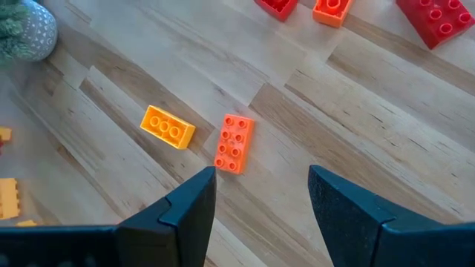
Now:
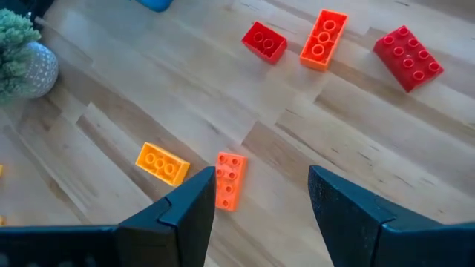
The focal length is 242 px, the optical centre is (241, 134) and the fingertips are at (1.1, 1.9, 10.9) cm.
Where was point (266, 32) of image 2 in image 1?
out of view
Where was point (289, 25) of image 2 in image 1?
out of view
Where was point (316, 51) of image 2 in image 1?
[331, 4]
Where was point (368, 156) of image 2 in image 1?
[381, 119]
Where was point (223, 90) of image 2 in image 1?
[229, 49]
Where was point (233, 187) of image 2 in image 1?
[240, 150]
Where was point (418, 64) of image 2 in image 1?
[446, 16]
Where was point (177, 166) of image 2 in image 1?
[182, 129]
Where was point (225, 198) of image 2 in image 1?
[232, 161]
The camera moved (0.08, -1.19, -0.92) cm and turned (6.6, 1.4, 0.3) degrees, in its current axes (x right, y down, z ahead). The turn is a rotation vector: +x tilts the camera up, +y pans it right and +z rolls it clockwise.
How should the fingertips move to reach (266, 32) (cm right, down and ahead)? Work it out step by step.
In image 1: out of view, so can't triangulate
Depth ≈ 29.7 cm
Right of the camera ≈ 3.2 cm
Down from the camera ≈ -12.7 cm
Offset = (right, down, depth) - fingertips = (3.2, -12.7, 29.7) - (1.1, 1.9, 10.9) = (2.1, -14.6, 18.8) cm
Between the fingers? no
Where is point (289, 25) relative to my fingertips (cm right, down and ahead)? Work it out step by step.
In image 1: out of view, so can't triangulate
Depth ≈ 31.4 cm
Right of the camera ≈ 6.2 cm
Down from the camera ≈ -14.3 cm
Offset = (right, down, depth) - fingertips = (6.2, -14.3, 31.4) - (1.1, 1.9, 10.9) = (5.1, -16.2, 20.5) cm
Between the fingers? no
